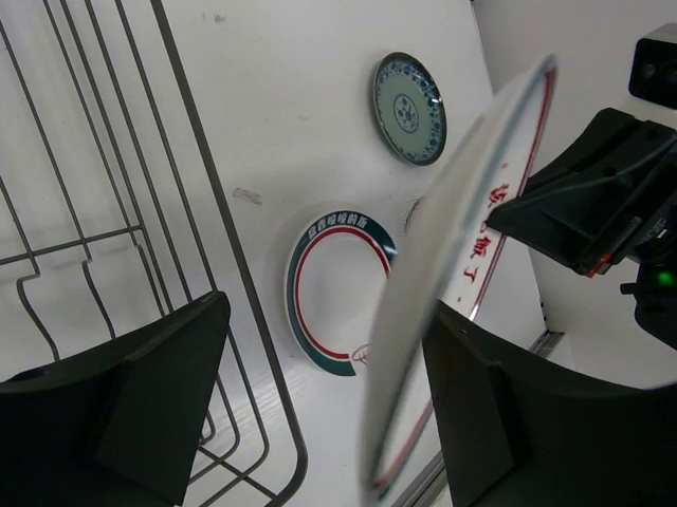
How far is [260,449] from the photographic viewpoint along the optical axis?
1.230 feet

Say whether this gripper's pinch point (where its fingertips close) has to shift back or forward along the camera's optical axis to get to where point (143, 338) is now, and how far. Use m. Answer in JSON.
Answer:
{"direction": "back", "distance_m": 0.051}

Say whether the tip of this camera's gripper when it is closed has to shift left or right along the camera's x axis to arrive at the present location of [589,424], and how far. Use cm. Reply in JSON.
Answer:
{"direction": "right", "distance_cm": 3.6}

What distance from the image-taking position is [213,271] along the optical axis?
36.0 centimetres

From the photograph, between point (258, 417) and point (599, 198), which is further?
point (258, 417)

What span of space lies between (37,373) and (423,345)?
0.347ft

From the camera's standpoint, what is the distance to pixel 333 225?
445 millimetres

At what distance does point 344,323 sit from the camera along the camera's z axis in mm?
455

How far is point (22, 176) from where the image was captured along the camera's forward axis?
0.274 meters

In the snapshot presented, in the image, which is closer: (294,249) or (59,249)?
(59,249)

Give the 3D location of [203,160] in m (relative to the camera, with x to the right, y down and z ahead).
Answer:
(-0.118, -0.085, 0.363)

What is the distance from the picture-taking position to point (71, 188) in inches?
11.55

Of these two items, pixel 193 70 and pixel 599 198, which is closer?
pixel 599 198

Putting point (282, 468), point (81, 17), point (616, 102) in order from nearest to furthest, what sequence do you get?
point (81, 17) → point (282, 468) → point (616, 102)

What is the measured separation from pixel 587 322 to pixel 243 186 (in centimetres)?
75.3

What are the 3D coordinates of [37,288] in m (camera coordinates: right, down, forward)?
(-0.200, 0.021, 0.274)

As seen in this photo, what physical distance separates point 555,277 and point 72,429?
908mm

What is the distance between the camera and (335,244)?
45.7cm

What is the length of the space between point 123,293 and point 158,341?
0.245 m

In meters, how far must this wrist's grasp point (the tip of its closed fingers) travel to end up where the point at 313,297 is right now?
0.282

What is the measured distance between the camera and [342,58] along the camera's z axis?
1.608 feet

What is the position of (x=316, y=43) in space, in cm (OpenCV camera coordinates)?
(-2.4, -24.0, 46.5)

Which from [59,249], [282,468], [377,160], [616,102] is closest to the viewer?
[59,249]

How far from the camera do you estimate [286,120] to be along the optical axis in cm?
42.7

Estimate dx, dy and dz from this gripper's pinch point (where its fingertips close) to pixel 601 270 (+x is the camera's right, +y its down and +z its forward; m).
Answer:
(0.181, -0.007, 0.125)

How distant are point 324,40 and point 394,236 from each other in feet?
0.798

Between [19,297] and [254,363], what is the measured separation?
0.186m
